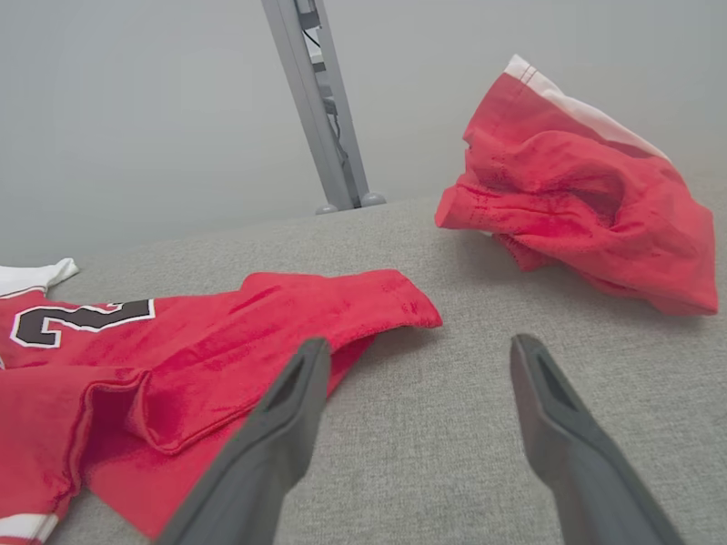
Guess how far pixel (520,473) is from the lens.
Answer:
Somewhere near 16.6cm.
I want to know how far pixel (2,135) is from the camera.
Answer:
It's about 66.0cm away.
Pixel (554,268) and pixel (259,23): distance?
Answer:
Close to 49.3cm.
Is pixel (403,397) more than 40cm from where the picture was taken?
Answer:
nope
